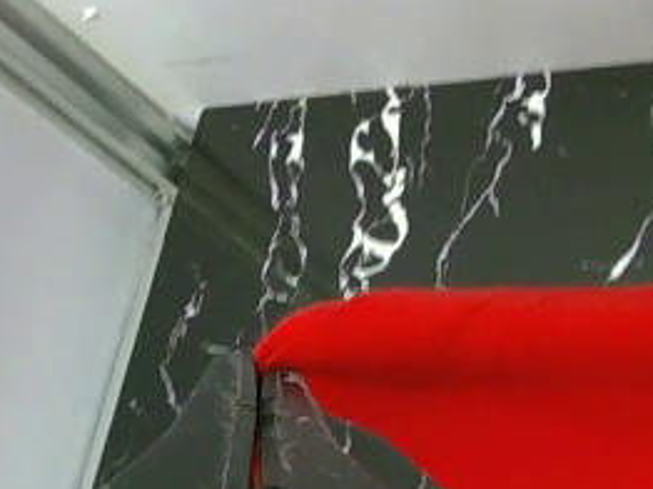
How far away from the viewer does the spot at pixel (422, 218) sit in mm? 414 mm
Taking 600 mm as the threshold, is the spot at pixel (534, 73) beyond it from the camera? no
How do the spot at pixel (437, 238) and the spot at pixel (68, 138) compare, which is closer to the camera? the spot at pixel (437, 238)
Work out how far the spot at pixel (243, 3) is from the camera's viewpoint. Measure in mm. 414 mm
